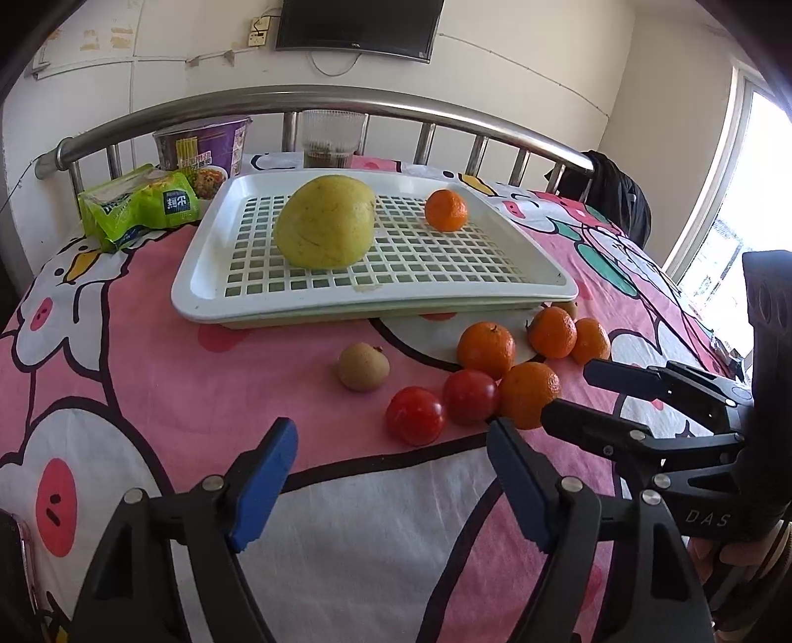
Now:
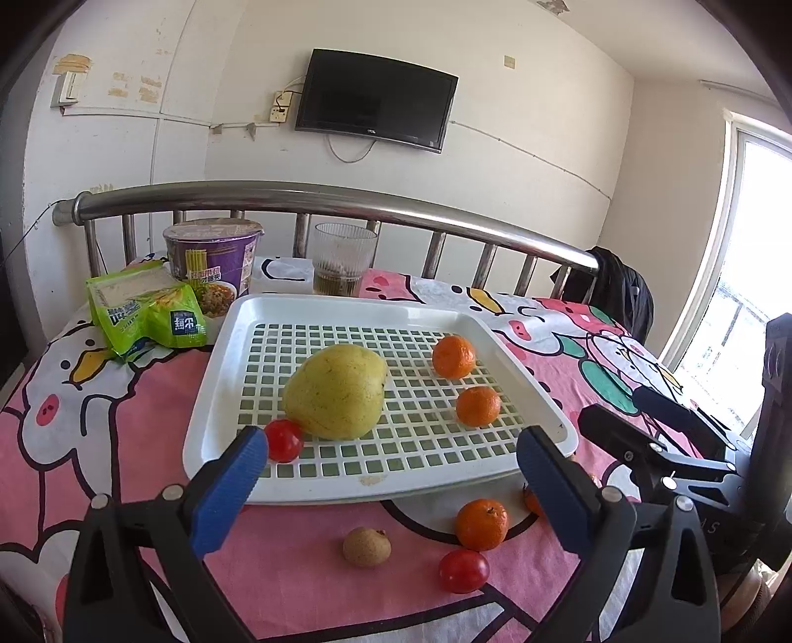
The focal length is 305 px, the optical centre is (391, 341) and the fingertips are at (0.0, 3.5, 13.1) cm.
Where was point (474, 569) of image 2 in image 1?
[482, 391]
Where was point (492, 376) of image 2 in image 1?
[486, 234]
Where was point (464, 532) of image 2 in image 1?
[468, 355]
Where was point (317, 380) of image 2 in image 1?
[306, 196]
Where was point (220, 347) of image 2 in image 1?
[212, 210]
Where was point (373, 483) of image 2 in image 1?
[367, 291]
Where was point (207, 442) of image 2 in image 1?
[197, 277]
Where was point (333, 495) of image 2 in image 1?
[325, 302]
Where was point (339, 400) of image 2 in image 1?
[329, 211]
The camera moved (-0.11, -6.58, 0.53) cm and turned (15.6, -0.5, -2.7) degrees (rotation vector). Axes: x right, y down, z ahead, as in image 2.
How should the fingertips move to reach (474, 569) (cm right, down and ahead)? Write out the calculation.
Same point in image 1: (482, 391)
Lens distortion: too large to triangulate
Depth ≈ 13.6 cm
Right of the camera ≈ 4.8 cm
Down from the camera ≈ 13.3 cm
From the fingertips = (right, down, depth) − fingertips = (4.8, 13.3, 13.6) − (0.0, 3.5, 13.1) = (4.8, 9.8, 0.5) cm
Would the fingertips close on that exact spot? no
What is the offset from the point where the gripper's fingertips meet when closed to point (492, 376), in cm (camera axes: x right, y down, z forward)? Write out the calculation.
Same point in image 1: (486, 234)
Lens distortion: too large to triangulate
Depth ≈ 33.9 cm
Right of the camera ≈ 11.7 cm
Down from the camera ≈ 4.0 cm
From the fingertips = (right, down, depth) − fingertips = (11.7, 4.0, 33.9) − (0.0, 3.5, 13.1) = (11.7, 0.5, 20.8) cm
Would the fingertips close on that exact spot? no
